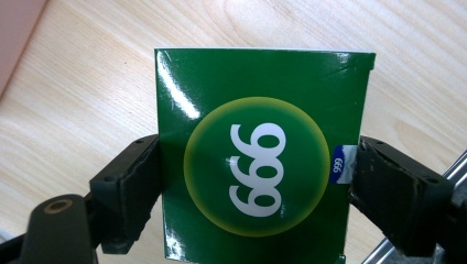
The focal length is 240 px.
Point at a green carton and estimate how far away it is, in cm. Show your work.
Pixel: (259, 99)
Edges: (161, 155), (349, 155)
Span in the image = 349 − 161 = 188 px
True span ≈ 6.9 cm
Distance from the camera = focal length × true span ÷ span in the image = 240 × 6.9 ÷ 188 = 8.8 cm
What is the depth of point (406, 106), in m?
0.173
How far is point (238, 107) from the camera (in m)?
0.083
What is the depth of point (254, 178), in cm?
8.8
